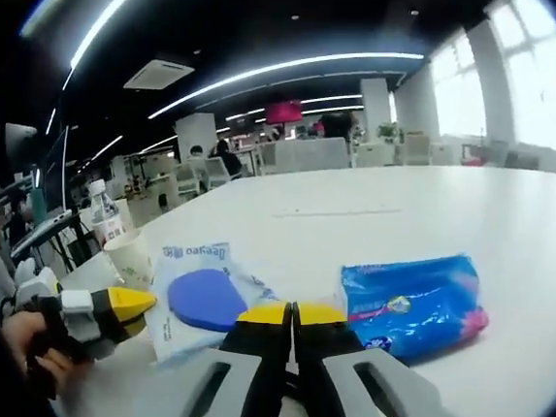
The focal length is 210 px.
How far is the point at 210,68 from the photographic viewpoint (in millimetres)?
3016

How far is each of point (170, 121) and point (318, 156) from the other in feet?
16.03

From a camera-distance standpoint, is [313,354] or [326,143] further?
[326,143]

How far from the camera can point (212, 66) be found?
2.98 m

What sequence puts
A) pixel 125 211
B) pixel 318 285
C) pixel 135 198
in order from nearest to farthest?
pixel 318 285
pixel 125 211
pixel 135 198

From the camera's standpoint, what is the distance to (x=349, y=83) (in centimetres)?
457.5

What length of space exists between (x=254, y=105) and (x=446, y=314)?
540.1cm

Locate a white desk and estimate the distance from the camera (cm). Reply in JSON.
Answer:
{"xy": [425, 206], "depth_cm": 38.1}

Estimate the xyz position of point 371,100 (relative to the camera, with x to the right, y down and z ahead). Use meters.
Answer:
(2.384, -2.844, 4.452)

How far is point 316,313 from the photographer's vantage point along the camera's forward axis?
0.09m

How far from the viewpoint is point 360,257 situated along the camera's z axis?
267mm

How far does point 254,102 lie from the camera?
4.71 metres

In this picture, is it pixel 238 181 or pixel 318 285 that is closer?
pixel 318 285

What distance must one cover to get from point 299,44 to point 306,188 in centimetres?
340.4

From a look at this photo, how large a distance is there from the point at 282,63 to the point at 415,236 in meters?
4.15

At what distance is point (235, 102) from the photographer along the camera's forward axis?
468.2cm

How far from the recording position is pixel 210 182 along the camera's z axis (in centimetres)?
320.0

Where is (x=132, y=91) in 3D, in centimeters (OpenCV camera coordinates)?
(-283.1, -223.4, 273.7)

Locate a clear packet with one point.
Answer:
(175, 335)
